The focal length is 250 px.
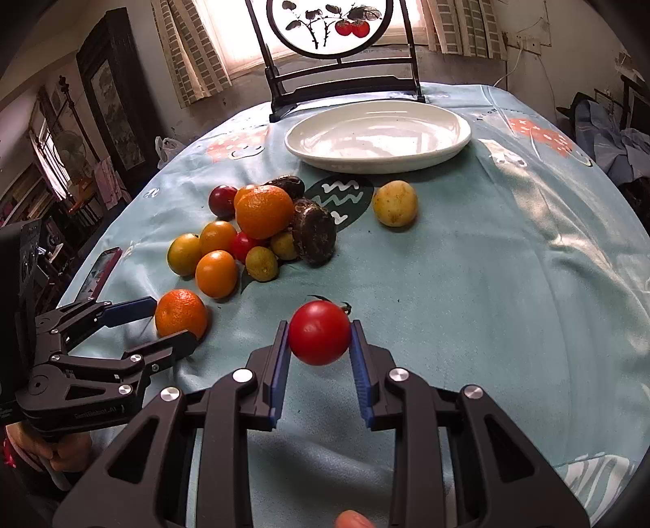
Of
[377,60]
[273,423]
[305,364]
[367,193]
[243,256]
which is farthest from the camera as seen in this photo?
[377,60]

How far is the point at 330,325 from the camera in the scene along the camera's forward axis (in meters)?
0.104

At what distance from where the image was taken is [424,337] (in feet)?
0.440

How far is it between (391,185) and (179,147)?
1309 millimetres

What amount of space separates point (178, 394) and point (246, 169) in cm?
35.5

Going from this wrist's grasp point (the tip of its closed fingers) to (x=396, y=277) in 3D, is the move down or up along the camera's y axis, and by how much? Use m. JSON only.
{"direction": "up", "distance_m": 0.028}

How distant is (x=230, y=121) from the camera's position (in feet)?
2.123

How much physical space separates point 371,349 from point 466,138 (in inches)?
10.32

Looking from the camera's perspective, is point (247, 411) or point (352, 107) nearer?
point (247, 411)

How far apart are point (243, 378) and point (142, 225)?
40.1 centimetres

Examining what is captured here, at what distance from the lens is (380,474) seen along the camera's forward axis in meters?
0.077

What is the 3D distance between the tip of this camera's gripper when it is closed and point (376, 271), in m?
0.069

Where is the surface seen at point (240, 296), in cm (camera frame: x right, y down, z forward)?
(-6.5, 2.5, 19.1)

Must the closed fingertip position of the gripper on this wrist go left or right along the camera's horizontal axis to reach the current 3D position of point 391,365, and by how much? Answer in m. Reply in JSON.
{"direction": "right", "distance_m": 0.024}

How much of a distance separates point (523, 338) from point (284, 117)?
24.16 inches

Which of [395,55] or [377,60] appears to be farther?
[395,55]

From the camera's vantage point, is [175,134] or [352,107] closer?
[352,107]

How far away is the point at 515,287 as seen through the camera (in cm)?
13.4

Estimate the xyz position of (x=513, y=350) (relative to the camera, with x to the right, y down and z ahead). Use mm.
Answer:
(112, 50, 109)

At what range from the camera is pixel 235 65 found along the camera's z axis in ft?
3.110

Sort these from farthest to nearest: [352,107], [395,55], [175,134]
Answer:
1. [175,134]
2. [395,55]
3. [352,107]

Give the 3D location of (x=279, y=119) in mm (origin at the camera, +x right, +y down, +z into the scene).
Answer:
(-105, -356, 531)

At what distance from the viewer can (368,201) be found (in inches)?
9.23

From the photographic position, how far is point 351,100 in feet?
1.705

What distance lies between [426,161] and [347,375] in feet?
0.677

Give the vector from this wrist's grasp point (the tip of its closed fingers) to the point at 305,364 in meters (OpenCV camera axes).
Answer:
(-0.011, 0.023, 0.012)

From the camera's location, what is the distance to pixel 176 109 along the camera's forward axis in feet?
3.881
